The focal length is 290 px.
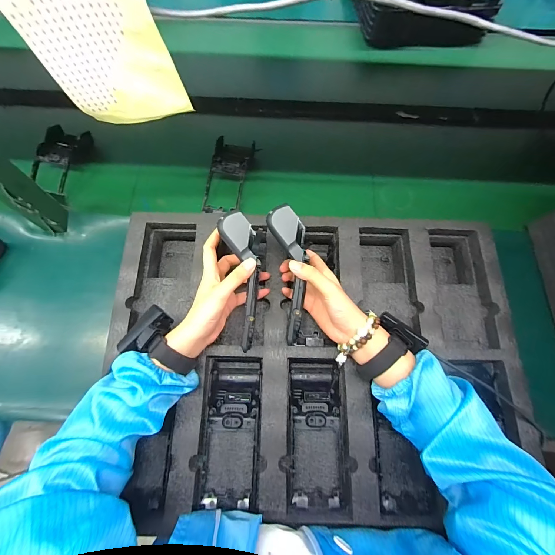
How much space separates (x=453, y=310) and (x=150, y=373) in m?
0.449

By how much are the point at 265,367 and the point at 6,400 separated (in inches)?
16.61

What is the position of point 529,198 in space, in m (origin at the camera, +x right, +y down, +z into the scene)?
(0.482, -0.151, 0.539)

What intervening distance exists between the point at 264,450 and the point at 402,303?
296mm

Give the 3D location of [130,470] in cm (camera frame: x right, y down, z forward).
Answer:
(-18.0, 23.5, 35.9)

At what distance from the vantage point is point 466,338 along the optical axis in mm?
447

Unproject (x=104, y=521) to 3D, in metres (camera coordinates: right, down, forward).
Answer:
(-0.157, 0.221, 0.268)

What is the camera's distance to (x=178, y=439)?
38.1 cm

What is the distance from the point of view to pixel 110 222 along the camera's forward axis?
1.836 ft

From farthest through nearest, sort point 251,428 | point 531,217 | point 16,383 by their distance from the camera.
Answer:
point 531,217 → point 16,383 → point 251,428

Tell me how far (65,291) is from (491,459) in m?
0.679

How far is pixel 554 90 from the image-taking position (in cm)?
63.2

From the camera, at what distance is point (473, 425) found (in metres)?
0.320

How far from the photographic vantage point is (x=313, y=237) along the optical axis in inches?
19.80

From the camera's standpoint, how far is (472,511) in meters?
0.284

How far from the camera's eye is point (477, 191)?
0.585m

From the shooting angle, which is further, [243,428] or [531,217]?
[531,217]

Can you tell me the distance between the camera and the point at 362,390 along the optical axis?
0.399 metres

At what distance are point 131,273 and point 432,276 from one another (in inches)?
18.31

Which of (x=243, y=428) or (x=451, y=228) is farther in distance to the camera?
(x=451, y=228)

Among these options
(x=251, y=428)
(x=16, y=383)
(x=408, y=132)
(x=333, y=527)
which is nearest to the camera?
(x=333, y=527)

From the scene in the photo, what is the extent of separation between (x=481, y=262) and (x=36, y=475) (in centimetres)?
63.8

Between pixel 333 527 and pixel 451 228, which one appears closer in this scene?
pixel 333 527
